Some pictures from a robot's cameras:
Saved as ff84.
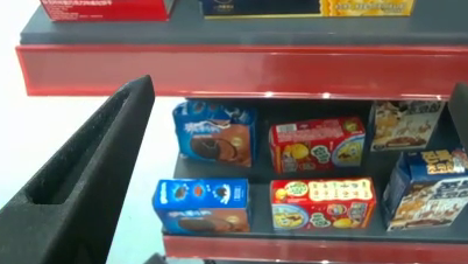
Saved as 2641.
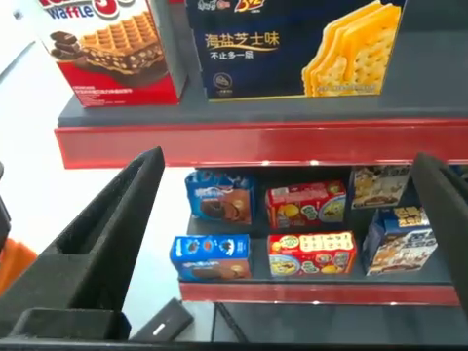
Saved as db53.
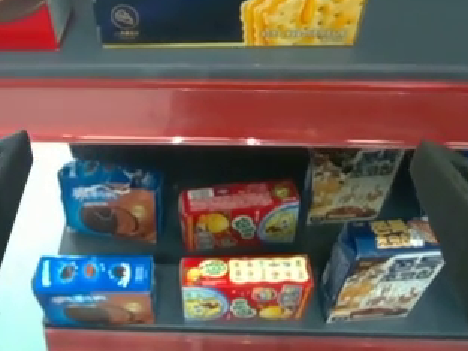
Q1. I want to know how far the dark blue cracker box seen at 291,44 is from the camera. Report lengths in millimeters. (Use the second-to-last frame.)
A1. That's 239 mm.

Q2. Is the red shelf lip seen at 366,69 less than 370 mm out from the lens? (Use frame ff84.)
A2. Yes

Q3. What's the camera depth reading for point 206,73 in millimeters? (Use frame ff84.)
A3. 274 mm, roughly.

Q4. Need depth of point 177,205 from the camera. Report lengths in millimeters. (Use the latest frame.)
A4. About 636 mm.

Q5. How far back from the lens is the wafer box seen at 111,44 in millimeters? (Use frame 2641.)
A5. Close to 249 mm.

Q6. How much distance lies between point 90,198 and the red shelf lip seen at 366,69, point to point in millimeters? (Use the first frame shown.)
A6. 217 mm or so.

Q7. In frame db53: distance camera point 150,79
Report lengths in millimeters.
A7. The camera is 277 mm from point 150,79.

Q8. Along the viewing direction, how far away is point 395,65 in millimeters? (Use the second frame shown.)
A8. I'd estimate 287 mm.

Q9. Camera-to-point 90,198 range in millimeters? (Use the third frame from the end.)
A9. I'd say 90 mm.

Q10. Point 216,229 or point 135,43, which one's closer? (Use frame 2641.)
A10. Point 135,43 is the nearer one.

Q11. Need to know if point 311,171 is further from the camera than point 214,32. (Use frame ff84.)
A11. Yes

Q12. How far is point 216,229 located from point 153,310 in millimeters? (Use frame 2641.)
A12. That's roughly 516 mm.

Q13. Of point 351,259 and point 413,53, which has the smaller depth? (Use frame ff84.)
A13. Point 413,53, it seems.

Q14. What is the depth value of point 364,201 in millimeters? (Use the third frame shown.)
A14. Maybe 651 mm.

